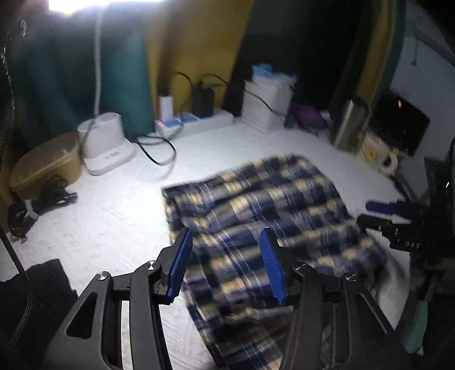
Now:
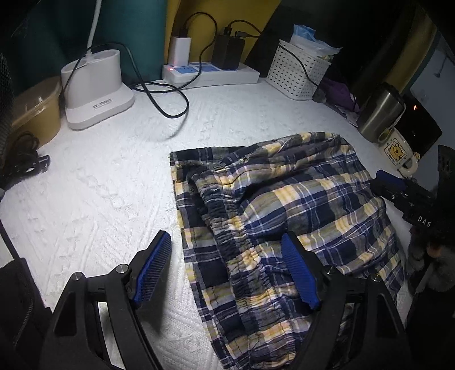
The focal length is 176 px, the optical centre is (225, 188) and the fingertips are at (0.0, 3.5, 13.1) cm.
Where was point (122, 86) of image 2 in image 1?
[125, 141]
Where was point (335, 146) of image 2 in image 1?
[290, 162]
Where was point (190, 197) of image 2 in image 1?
[174, 212]
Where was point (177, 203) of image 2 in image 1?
[168, 219]
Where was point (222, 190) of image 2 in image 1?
[193, 204]
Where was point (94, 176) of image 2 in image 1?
[112, 207]
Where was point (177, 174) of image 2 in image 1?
[167, 201]
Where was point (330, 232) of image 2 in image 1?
[278, 225]
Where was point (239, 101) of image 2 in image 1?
[217, 144]
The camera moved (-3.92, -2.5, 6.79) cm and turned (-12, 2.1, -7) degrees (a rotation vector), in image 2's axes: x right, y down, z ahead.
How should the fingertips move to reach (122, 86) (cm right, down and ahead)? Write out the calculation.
Same point in image 1: (125, 141)
Lens distortion: too large to triangulate
Depth by eye ≈ 20.1 cm
Right of the camera ≈ -15.8 cm
Down from the camera ≈ -15.6 cm
From the fingertips = (right, down, depth) - fingertips = (-15.8, -15.6, 20.1) - (0.0, 3.5, 13.1) = (-15.8, -19.1, 7.0) cm
If I closed now, would that point be between the fingertips? no
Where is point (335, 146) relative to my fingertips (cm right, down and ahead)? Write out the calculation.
Same point in image 1: (290, 162)
Lens distortion: too large to triangulate
Depth by eye ≈ 17.6 cm
Right of the camera ≈ 13.3 cm
Down from the camera ≈ -5.0 cm
From the fingertips = (right, down, depth) - fingertips = (13.3, -5.0, 17.6) - (0.0, 3.5, 13.1) = (13.3, -8.5, 4.5) cm
If I closed now, would that point be between the fingertips? no
